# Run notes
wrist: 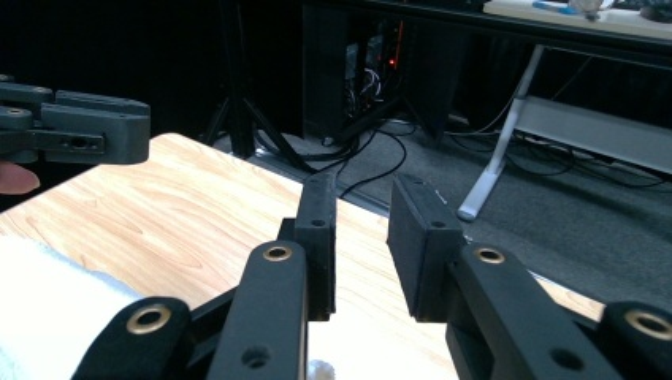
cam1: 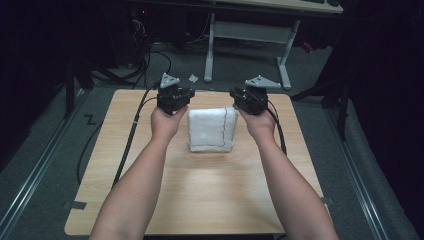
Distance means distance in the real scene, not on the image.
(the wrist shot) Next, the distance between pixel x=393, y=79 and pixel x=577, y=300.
roughly 172 centimeters
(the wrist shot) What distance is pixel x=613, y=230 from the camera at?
roughly 130 centimeters
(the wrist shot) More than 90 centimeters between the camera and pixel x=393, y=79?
yes
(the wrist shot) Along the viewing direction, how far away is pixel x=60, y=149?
roughly 15 centimeters
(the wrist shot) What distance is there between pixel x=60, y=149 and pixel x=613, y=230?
roughly 166 centimeters
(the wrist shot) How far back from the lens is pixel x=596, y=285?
roughly 110 centimeters
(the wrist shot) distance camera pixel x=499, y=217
roughly 135 centimeters
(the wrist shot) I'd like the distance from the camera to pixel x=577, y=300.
roughly 34 centimeters
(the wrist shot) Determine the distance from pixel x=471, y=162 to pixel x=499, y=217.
roughly 39 centimeters
